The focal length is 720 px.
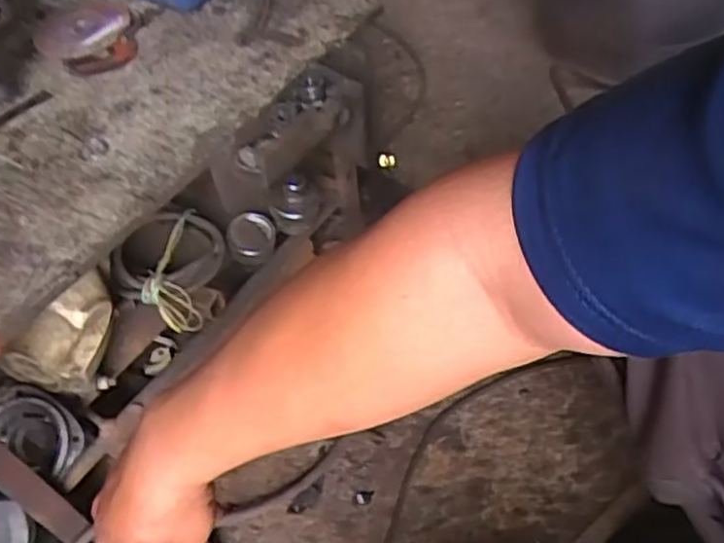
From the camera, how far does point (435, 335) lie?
31.7 centimetres

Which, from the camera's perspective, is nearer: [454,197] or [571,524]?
[454,197]

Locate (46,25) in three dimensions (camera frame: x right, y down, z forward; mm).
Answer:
(-296, -230, 681)

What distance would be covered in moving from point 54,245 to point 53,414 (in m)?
0.195

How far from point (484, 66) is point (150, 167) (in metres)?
0.648

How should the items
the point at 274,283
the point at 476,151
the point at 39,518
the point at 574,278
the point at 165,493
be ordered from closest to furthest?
the point at 574,278
the point at 165,493
the point at 39,518
the point at 274,283
the point at 476,151

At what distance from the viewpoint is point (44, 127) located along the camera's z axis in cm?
60.0

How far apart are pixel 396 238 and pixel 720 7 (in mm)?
877

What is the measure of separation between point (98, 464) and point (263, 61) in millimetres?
408

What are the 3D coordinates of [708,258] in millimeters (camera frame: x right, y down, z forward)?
(108, -4, 224)

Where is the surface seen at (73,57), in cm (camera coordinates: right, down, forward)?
(-25.9, -19.2, 65.3)

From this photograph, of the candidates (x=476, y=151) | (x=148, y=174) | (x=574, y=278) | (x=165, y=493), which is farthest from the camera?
(x=476, y=151)

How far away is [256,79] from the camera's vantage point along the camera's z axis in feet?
2.025

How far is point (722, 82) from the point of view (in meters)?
0.224

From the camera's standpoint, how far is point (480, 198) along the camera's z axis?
291 millimetres

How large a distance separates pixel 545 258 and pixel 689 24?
86.4 cm

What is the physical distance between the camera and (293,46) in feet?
2.102

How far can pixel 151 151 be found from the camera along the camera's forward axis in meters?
0.572

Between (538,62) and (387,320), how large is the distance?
33.90 inches

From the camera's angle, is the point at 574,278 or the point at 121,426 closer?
the point at 574,278

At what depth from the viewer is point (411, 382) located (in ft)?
1.114

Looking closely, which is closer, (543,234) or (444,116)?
(543,234)

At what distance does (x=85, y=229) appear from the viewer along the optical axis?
1.730ft
